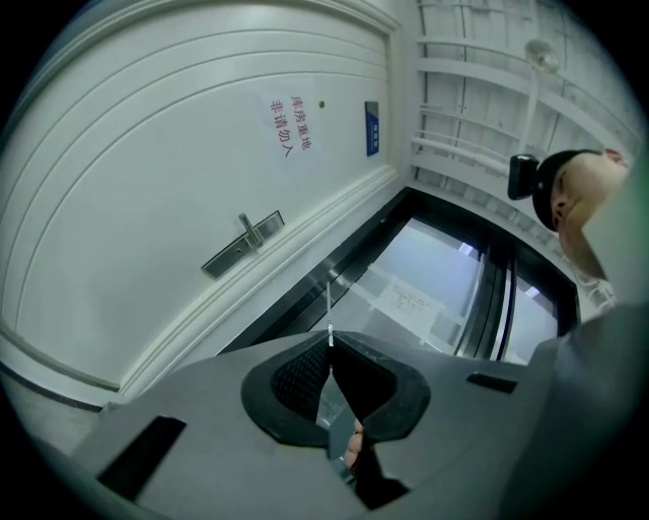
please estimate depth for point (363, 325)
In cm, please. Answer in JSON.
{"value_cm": 72.4}
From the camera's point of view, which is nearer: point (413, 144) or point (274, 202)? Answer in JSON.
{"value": "point (274, 202)"}
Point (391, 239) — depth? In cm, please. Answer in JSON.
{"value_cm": 105.3}
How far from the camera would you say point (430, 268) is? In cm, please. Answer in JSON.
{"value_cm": 86.3}
